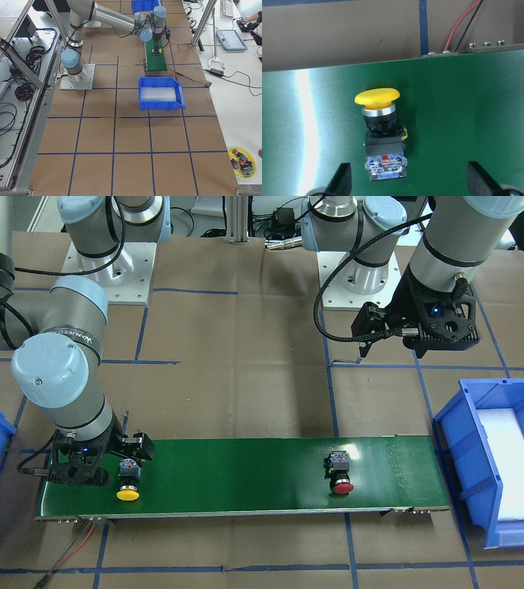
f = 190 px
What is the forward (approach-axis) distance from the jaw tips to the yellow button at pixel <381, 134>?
0.3 inches.
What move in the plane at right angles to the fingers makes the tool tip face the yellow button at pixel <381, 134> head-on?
0.9 inches to the left, 1.0 inches up.
